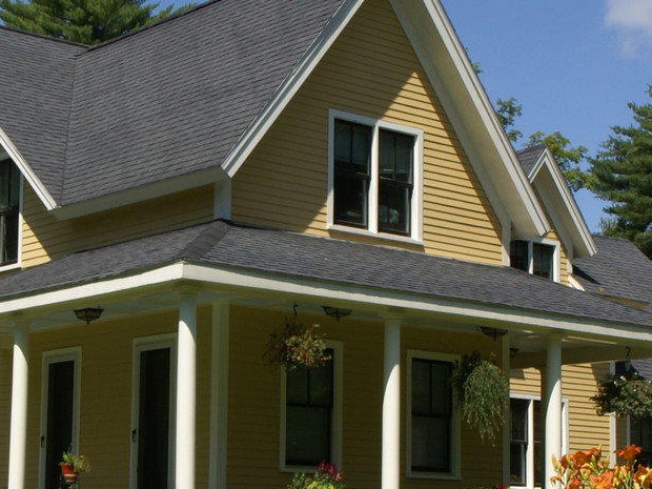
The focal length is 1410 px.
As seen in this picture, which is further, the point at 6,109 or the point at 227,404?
the point at 6,109

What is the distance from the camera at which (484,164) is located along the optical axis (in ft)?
74.3

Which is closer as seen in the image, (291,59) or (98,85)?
(291,59)

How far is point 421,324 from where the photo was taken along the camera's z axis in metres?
20.9

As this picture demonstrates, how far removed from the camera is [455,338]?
22.2m

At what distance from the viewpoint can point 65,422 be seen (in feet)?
70.4

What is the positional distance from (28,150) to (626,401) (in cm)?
1017

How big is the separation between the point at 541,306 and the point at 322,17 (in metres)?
5.26

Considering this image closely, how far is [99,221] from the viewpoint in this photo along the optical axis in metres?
21.2

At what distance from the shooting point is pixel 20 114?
23146 mm

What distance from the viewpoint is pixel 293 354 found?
57.7 feet

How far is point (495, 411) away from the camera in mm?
19986

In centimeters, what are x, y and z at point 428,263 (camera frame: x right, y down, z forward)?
(150, 28, 2069)

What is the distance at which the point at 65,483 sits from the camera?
68.0 feet

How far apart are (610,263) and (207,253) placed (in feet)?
57.2

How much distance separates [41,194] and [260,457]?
527 cm

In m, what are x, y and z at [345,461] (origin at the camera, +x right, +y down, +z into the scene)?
(0.28, 3.11, 20.20)

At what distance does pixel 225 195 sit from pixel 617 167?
37.0m

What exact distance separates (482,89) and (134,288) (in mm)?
7834

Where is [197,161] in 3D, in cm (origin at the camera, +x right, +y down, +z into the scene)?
(-174, -112, 1893)
